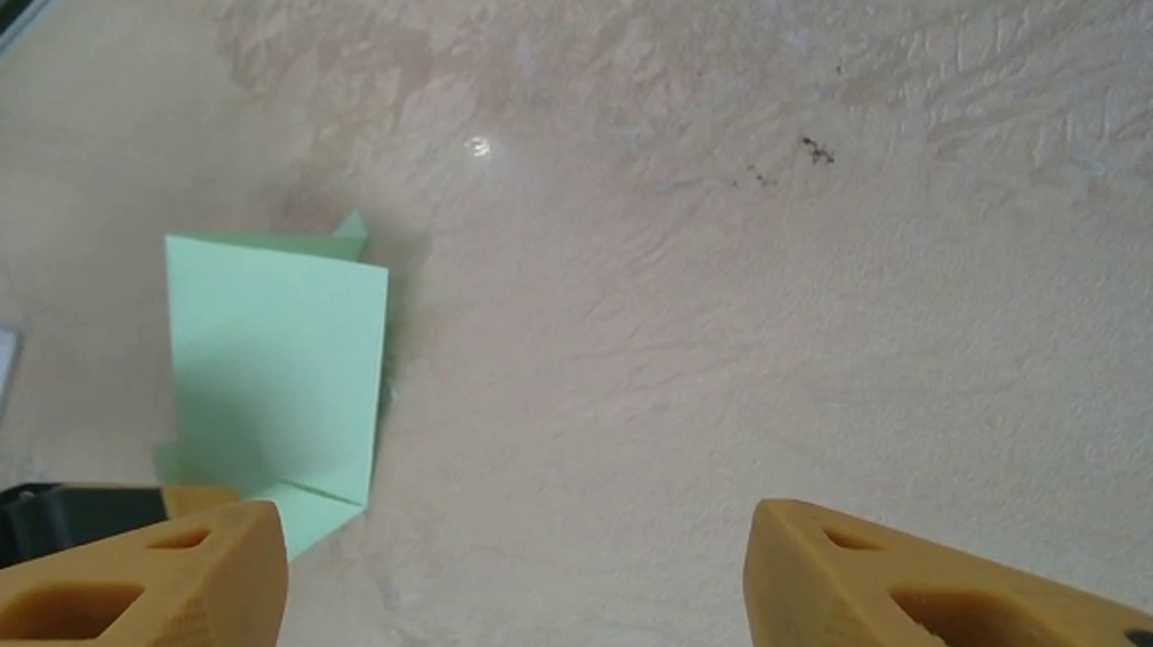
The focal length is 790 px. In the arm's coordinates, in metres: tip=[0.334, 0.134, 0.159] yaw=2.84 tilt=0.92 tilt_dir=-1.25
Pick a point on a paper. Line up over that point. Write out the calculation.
Paper: pixel (277, 359)
Going straight down, the gripper lands at: (857, 483)
Error right in the picture ≈ -0.213 m
Error up in the picture ≈ 0.044 m
Picture right, in the arm's axes = (cos(yaw), sin(yaw)) = (cos(2.84), sin(2.84)) = (-0.955, 0.297)
Picture up, in the arm's axes = (-sin(yaw), cos(yaw)) = (-0.297, -0.955)
Move = error right · picture right + error up · picture up = -0.213 · (-0.955, 0.297) + 0.044 · (-0.297, -0.955) = (0.190, -0.105) m
Goal = tip + move = (0.334, 0.134) + (0.190, -0.105) = (0.524, 0.029) m
Distance to move = √(0.190² + (-0.105)²) = 0.217 m
Lined up to begin with (within 0.02 m)? 0.217 ≥ 0.02, so no
